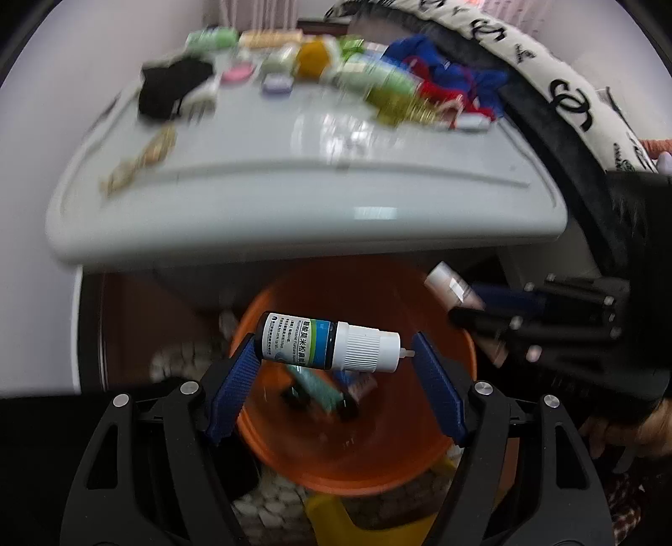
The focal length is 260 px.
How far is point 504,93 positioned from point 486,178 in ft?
1.000

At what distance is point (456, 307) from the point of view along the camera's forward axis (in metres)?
0.154

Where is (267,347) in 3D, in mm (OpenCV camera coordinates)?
(-30, 32, 105)

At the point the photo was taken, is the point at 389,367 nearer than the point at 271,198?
Yes

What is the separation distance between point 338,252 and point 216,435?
0.488 feet

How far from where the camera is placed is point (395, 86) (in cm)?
24.0

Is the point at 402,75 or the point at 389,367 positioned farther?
the point at 402,75

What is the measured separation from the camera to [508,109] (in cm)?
34.7

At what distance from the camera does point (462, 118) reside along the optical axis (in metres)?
0.262

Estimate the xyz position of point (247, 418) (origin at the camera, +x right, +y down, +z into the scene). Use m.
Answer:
(-0.078, 0.125, 0.188)

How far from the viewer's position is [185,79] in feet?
0.578

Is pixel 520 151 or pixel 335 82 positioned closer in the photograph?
pixel 335 82

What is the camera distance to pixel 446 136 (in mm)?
263

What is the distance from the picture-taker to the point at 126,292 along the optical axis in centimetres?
45.6

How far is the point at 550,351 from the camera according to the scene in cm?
8.9

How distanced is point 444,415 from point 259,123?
0.863ft

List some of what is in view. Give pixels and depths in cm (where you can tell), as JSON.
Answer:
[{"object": "pale grey worktop", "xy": [303, 201], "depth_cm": 18.0}, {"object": "black cloth", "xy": [174, 85], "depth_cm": 17.0}, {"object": "orange basin", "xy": [348, 458]}, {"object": "logo-printed white cover", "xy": [563, 90]}]

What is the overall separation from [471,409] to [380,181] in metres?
0.183
